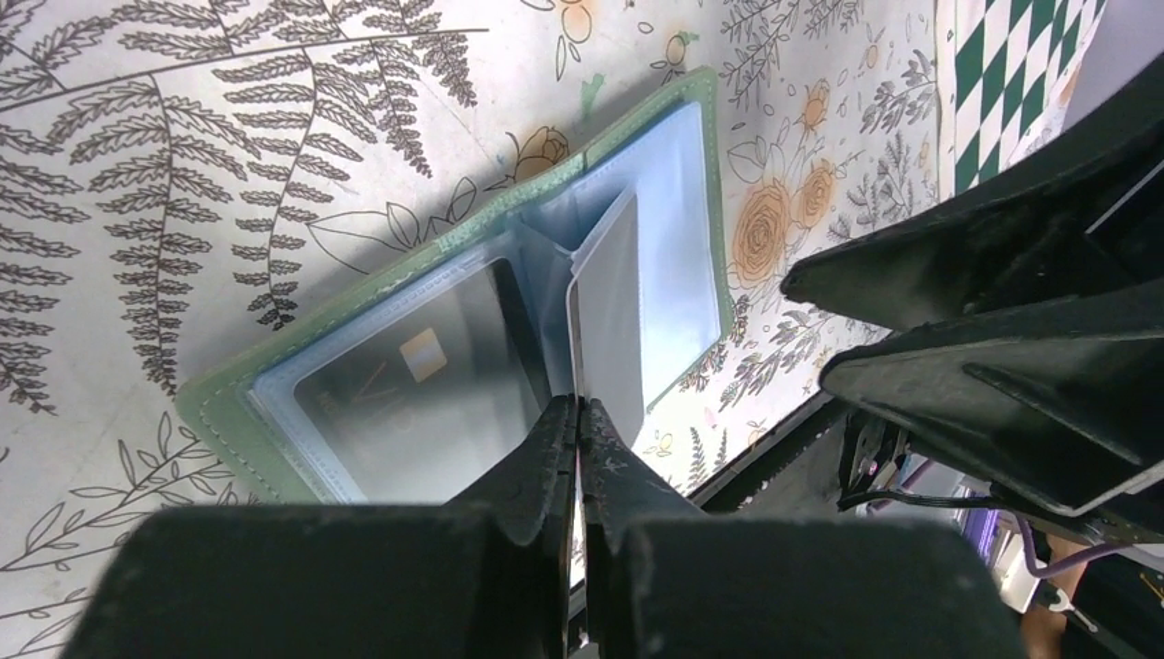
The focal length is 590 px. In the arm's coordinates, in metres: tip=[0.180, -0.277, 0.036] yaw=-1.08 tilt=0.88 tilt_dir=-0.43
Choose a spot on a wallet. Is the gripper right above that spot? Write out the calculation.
Wallet: pixel (563, 298)
Going straight down, the gripper lands at: (530, 385)
Offset right in the image: about -0.001 m
Offset up in the image: about 0.029 m
Image right, in the arm's axes = (cos(yaw), sin(yaw)) = (cos(-1.08), sin(-1.08)) = (0.471, -0.882)
Image up, in the arm's axes = (-sin(yaw), cos(yaw)) = (0.882, 0.471)
Move = offset right * image right + offset up * image up = -0.001 * (0.471, -0.882) + 0.029 * (0.882, 0.471) = (0.025, 0.015) m
New position = tip + move = (0.180, -0.277) + (0.025, 0.015) = (0.205, -0.262) m
Length of the move = sqrt(0.025^2 + 0.015^2) = 0.029 m
Lined up (within 0.02 m)? 0.029 >= 0.02, so no
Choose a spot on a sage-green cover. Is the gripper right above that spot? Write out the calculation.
Sage-green cover: pixel (220, 415)
Going straight down, the gripper lands at: (530, 385)
Offset right in the image: about -0.072 m
Offset up in the image: about 0.017 m, after correcting for the viewing angle (in raw pixels, the point is below the landing spot)
Image right, in the arm's axes = (cos(yaw), sin(yaw)) = (cos(-1.08), sin(-1.08)) = (0.471, -0.882)
Image up, in the arm's axes = (-sin(yaw), cos(yaw)) = (0.882, 0.471)
Move = offset right * image right + offset up * image up = -0.072 * (0.471, -0.882) + 0.017 * (0.882, 0.471) = (-0.019, 0.072) m
New position = tip + move = (0.180, -0.277) + (-0.019, 0.072) = (0.161, -0.205) m
Length of the move = sqrt((-0.019)^2 + 0.072^2) = 0.074 m
Lined up (within 0.02 m)? 0.074 >= 0.02, so no
